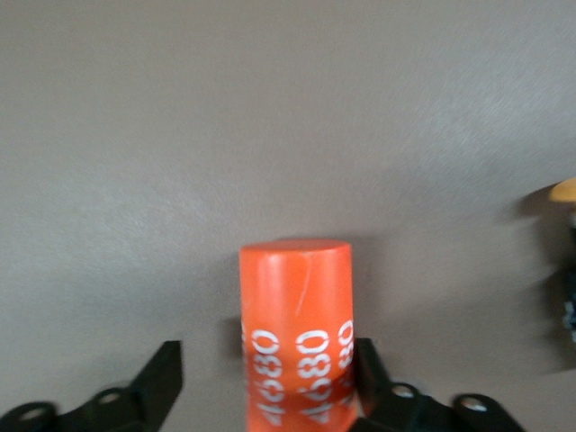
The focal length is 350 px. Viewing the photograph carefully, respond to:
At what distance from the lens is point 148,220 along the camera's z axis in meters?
0.17

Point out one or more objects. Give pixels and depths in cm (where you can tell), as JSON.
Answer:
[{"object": "orange cap", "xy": [566, 190]}, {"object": "orange cylinder", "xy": [296, 315], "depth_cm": 12.6}]

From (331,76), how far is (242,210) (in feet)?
0.25

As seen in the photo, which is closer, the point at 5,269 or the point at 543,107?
the point at 543,107

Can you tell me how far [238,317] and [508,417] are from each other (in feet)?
0.37

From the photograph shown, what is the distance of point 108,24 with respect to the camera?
0.17m

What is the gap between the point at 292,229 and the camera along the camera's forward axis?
16.6 centimetres

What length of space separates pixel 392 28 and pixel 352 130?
0.05 metres

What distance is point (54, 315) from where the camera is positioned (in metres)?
0.18

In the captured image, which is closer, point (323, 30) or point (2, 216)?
point (323, 30)

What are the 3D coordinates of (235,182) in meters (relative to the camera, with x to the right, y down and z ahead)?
(-0.027, -0.018, 0.168)

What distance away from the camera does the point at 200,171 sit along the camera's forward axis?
17.1 cm

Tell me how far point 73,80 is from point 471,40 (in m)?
0.19

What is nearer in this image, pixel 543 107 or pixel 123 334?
pixel 543 107

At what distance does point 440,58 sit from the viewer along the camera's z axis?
15.5 centimetres

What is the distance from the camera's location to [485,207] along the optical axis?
154 millimetres

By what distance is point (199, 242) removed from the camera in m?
0.17

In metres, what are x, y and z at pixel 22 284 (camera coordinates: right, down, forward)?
(-0.144, 0.035, 0.185)
